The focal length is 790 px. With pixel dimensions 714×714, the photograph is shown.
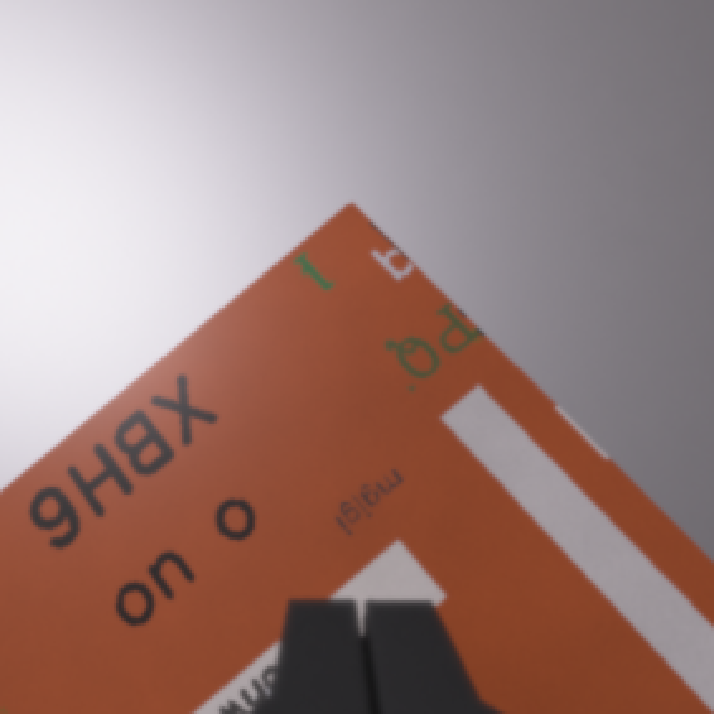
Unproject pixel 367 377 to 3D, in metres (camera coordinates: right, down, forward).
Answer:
(0.002, 0.004, 0.176)

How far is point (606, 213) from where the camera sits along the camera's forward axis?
0.204 metres

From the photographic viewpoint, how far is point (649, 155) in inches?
8.19

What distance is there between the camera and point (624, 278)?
0.199m

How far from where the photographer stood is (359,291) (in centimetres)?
18.2

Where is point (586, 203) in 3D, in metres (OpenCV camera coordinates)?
(0.056, -0.039, 0.206)

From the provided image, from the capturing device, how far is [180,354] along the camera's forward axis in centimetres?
18.1

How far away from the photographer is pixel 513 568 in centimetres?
16.3

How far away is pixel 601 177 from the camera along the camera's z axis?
0.680 feet

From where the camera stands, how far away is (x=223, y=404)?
0.580 ft

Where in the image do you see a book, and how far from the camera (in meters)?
(457, 508), 0.167 meters
